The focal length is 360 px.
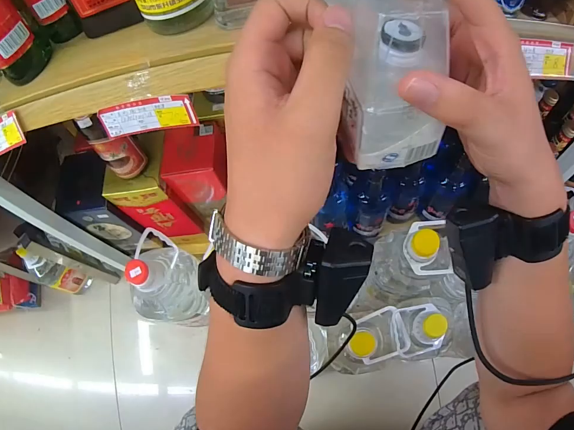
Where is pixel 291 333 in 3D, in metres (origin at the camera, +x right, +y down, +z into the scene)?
(0.003, 0.084, 0.246)

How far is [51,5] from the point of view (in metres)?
0.257

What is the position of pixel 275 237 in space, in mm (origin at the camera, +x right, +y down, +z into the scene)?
(-6, 12, 187)

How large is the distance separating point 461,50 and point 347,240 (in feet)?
0.456

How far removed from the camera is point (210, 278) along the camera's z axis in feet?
0.715

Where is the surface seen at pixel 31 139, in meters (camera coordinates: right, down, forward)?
(-0.524, -0.144, 0.592)

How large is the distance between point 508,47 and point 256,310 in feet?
0.681

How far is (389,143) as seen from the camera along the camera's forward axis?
0.587ft

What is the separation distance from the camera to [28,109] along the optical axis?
28.1 cm

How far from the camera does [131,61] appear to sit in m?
0.271

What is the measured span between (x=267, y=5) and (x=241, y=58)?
33 mm

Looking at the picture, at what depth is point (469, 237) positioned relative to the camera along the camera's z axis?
0.217 meters

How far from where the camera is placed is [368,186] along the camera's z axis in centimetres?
59.9

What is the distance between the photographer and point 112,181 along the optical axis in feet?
1.813

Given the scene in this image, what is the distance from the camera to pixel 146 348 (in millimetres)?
808
